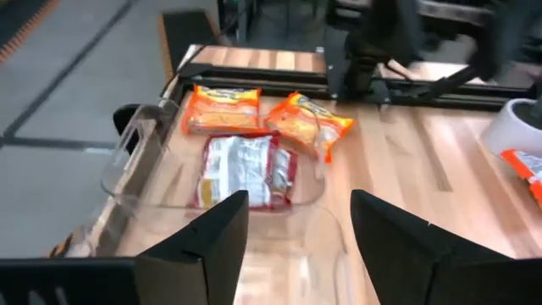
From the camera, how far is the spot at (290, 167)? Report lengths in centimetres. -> About 37.7 centimetres
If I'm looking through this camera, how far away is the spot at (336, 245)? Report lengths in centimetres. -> About 37.0 centimetres
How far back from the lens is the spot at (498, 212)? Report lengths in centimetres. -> About 41.7 centimetres
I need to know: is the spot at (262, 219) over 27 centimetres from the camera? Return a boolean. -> True
